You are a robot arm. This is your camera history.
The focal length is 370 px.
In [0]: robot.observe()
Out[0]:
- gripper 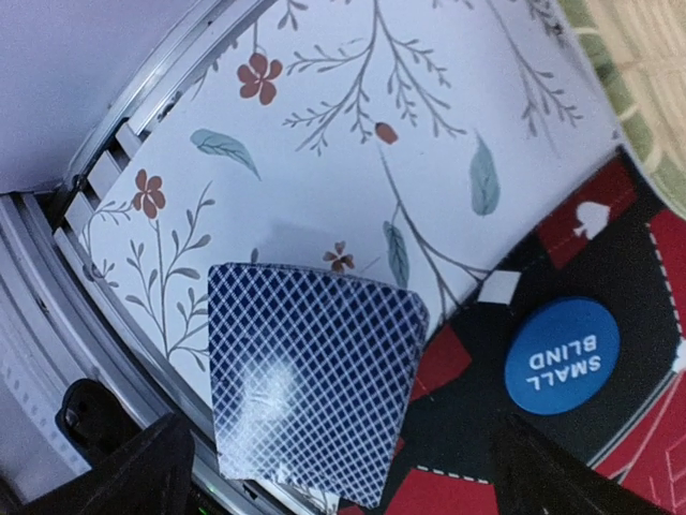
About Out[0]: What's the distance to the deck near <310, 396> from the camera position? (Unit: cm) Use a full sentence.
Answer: Measured from the camera, the deck near <310, 396> is 10.6 cm away.
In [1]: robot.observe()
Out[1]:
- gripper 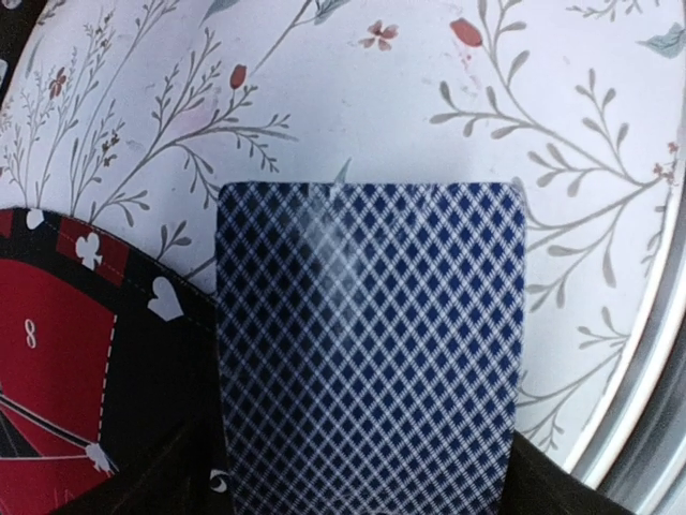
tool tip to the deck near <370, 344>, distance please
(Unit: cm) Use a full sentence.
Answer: Measured at the fingertips, my distance to the deck near <370, 344> is 4.4 cm.
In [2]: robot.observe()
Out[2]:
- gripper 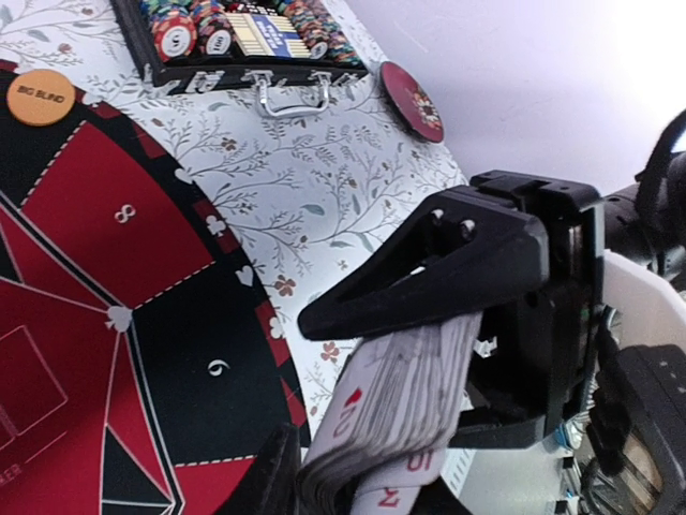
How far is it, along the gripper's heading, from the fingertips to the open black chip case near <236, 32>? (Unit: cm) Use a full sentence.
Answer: Ignoring sideways offset, the open black chip case near <236, 32> is ahead of the fingertips along the gripper's pointing direction by 29.0 cm.
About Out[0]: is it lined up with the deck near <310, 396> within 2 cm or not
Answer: yes
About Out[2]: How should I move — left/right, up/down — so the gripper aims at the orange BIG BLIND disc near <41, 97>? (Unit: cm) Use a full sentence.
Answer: The planar move that aligns the end effector with the orange BIG BLIND disc near <41, 97> is 19.6 cm left and 10.7 cm up.
